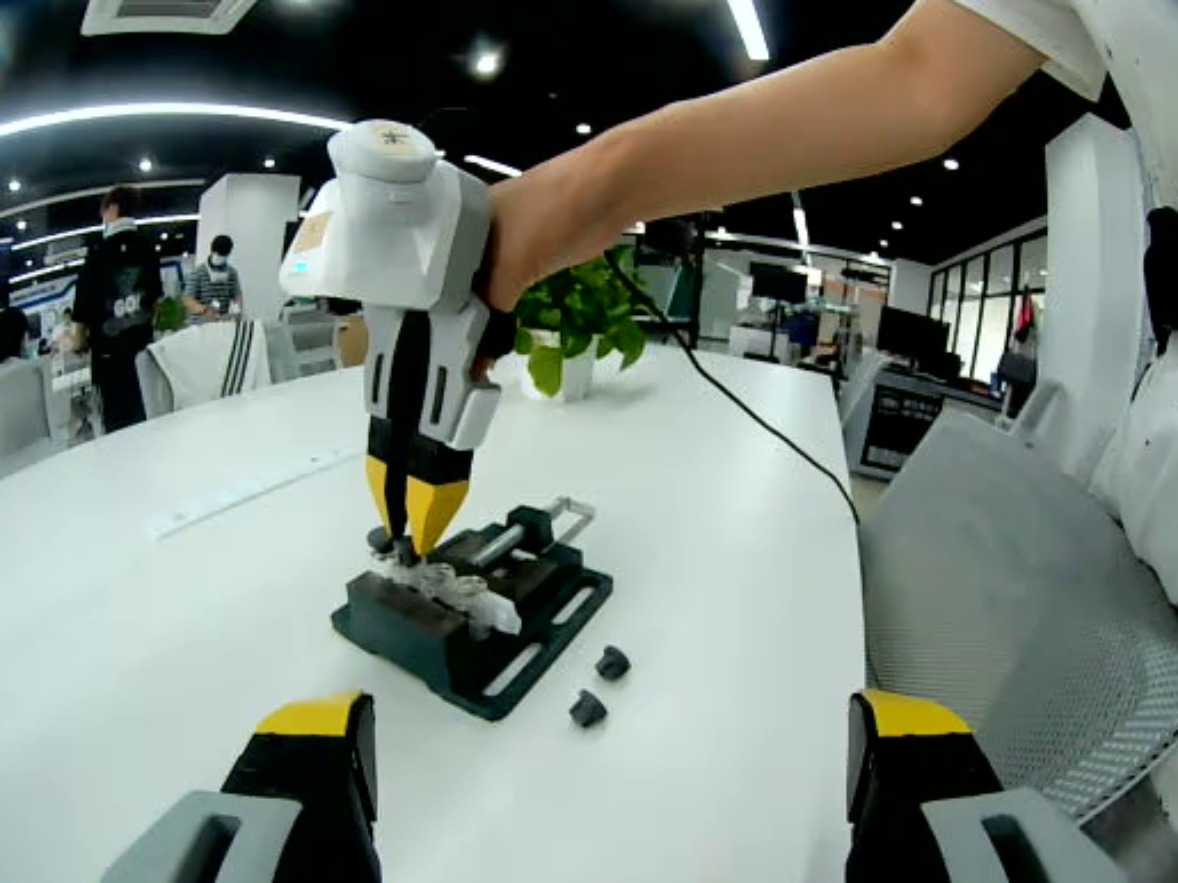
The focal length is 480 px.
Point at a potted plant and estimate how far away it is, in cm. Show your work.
Pixel: (572, 314)
Edge pixels: (518, 351), (629, 314)
Size in pixels = √((629 - 518)² + (351 - 314)²) = 117 px
Actual size ≈ 20.6 cm
Distance from the camera = focal length · actual size / size in pixels = 480 · 20.6 / 117 = 84.5 cm
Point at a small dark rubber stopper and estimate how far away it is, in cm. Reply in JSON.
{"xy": [589, 710], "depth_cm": 22.8}
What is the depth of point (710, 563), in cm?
39.3
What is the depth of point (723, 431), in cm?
78.5
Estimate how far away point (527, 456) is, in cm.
59.7
